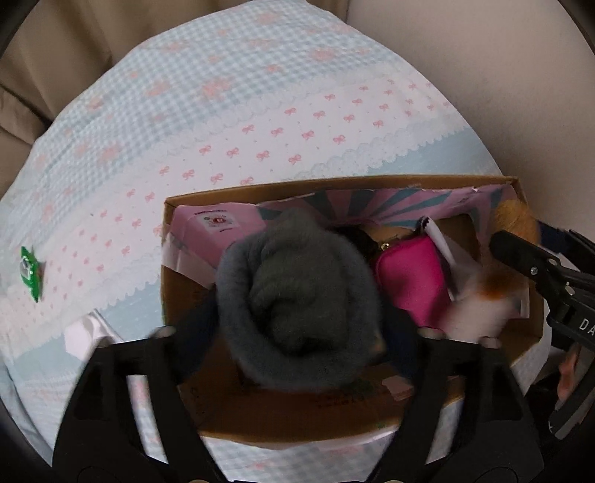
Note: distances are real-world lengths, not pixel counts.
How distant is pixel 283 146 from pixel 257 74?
0.530 feet

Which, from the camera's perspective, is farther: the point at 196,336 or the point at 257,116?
the point at 257,116

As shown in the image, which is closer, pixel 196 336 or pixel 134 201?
pixel 196 336

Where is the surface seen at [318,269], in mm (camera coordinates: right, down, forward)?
(9, 16, 91)

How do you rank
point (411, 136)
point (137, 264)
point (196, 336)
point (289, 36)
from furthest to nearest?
point (289, 36) > point (411, 136) > point (137, 264) > point (196, 336)

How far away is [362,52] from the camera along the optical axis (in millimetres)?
320

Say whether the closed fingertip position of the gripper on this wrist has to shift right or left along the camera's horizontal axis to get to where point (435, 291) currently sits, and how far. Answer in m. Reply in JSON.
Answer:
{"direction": "right", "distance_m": 0.130}

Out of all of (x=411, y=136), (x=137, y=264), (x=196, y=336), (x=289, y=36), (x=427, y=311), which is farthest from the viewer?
(x=289, y=36)

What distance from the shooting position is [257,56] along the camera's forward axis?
0.31 m

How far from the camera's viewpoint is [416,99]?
0.28m

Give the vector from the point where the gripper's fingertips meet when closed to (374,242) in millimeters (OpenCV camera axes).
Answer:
(75, -23, 80)

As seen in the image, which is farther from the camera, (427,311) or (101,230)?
(101,230)

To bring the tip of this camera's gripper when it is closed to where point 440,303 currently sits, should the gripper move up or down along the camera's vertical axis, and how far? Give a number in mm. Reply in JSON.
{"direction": "down", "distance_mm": 36}

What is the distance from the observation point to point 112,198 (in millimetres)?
244

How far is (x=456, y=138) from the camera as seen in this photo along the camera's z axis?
0.26 metres

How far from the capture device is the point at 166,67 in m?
0.31

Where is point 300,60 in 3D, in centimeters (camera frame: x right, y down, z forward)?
(0.6, -28.7, 30.8)

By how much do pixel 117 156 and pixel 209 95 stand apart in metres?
0.18

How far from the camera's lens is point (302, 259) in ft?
0.31

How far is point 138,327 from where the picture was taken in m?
0.20

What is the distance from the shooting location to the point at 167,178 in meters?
0.25

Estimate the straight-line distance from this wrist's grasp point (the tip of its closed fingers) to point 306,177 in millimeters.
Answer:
143

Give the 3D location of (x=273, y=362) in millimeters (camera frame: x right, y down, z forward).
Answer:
(-9, 53, 79)

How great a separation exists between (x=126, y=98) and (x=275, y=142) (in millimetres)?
348

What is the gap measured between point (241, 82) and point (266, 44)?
125 mm

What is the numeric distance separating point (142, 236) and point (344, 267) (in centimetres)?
24.3

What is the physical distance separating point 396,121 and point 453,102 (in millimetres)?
299
